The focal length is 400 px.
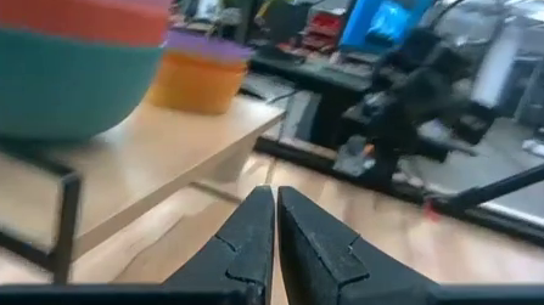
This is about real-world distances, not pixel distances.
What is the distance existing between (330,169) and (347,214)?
0.497ft

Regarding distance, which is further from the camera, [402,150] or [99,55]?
[402,150]

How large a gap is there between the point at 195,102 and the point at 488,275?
459mm

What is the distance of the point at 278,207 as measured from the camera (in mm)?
94

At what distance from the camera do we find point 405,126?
0.708 metres

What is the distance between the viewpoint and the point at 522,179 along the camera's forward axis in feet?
2.267

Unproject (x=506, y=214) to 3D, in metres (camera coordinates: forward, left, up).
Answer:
(0.761, -0.428, -0.113)

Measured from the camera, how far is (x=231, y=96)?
1.363 ft

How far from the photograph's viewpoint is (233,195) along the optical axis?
57.9 centimetres

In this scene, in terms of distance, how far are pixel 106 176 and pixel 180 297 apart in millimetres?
202

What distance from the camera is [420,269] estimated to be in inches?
20.60

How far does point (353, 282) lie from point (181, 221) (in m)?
0.435

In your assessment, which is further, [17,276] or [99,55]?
[17,276]

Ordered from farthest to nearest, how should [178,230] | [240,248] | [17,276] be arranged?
[178,230] → [17,276] → [240,248]

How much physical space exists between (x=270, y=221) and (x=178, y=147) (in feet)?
0.722

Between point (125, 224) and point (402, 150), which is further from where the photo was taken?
point (402, 150)

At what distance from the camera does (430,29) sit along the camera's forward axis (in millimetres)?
635

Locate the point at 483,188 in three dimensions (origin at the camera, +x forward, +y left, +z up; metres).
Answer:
(0.719, -0.367, -0.063)

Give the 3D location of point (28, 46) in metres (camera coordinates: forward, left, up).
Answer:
(0.168, 0.111, 0.048)

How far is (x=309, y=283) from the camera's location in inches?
2.98

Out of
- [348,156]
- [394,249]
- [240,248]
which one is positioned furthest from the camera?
[348,156]

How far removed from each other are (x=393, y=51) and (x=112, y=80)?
483 mm

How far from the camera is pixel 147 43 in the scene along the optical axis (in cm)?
20.5
